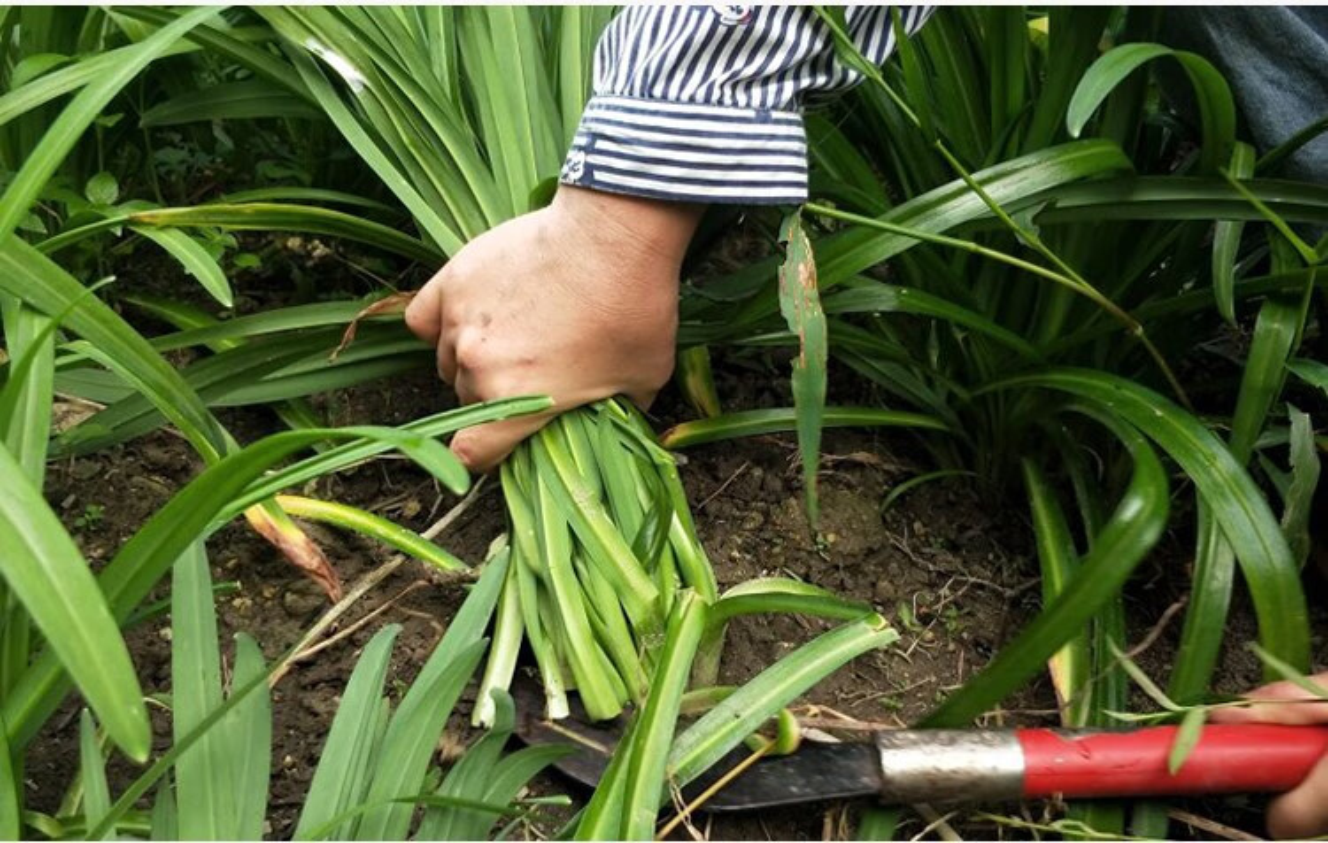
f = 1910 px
Along the camera's viewing axis, the shirt cuff is 34.1 inches out.
The green leaf at (x=808, y=351) sits 32.7 inches from the camera.
From the look of it, the harvested plant bundle is 34.9 inches from the camera.
Checking point (x=1277, y=631) against point (x=960, y=450), the one with less depth is point (x=1277, y=631).
Going straight from the green leaf at (x=808, y=351) to the shirt cuff at (x=689, y=153) covers 4.4 inches.
The camera sees point (x=431, y=169) at a depth of 39.0 inches.
From where the picture was taken, point (x=1118, y=254) is about 37.9 inches away.
